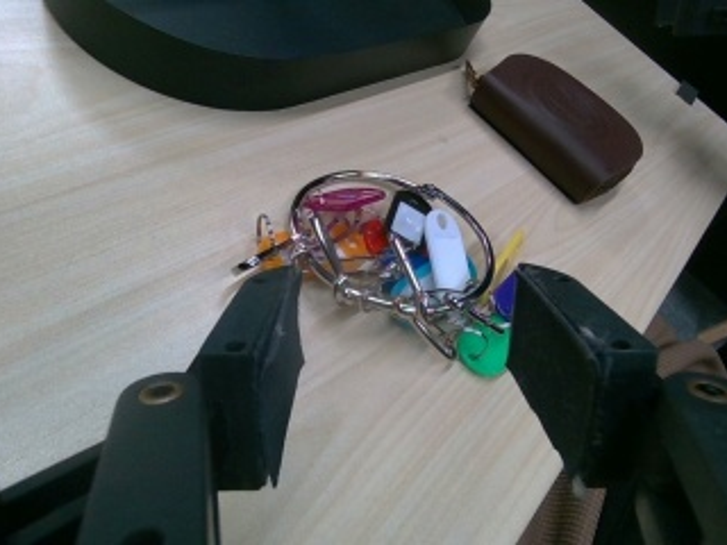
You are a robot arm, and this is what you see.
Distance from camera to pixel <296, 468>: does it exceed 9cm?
yes
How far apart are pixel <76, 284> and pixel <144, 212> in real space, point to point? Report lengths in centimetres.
3.7cm
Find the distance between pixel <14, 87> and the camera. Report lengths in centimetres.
18.8cm
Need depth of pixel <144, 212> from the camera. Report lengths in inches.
7.1in
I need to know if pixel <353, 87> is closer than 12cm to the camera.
no
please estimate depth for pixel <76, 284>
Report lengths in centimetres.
15.7cm
